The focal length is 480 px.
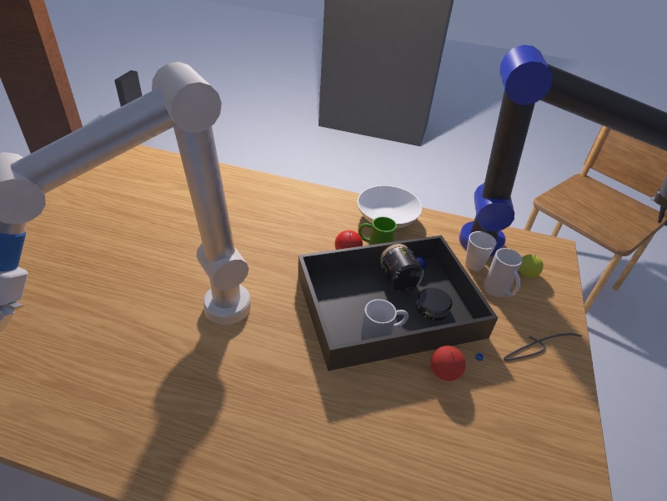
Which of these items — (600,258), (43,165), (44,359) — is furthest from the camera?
(600,258)

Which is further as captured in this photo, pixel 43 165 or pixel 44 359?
pixel 44 359

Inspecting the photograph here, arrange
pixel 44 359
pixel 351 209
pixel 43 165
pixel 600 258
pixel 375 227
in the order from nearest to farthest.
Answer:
pixel 43 165 → pixel 44 359 → pixel 375 227 → pixel 351 209 → pixel 600 258

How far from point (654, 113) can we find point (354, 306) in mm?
814

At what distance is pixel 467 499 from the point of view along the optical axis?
0.865m

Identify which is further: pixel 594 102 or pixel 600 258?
pixel 600 258

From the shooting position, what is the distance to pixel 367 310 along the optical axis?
110.1 centimetres

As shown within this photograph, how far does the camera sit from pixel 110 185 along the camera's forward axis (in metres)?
1.504

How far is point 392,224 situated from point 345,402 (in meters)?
0.531

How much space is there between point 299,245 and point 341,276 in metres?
0.169

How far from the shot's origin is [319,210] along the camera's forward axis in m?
1.482

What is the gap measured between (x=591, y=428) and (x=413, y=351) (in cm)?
39.0

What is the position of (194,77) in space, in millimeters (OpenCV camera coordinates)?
(-219, -273, 756)

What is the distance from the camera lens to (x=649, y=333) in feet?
7.175

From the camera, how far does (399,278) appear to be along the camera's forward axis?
1.191 metres

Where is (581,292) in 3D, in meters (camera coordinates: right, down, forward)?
(0.665, 0.113, 1.285)

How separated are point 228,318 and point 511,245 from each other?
0.847m

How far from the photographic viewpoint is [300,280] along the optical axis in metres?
1.232

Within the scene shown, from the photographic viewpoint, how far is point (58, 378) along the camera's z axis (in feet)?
3.252

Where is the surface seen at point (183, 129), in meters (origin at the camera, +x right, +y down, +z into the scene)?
(-0.242, -0.195, 0.775)

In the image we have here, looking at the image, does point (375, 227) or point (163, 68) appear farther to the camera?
point (375, 227)

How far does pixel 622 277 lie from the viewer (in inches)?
91.75

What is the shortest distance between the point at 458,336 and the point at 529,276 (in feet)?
1.100
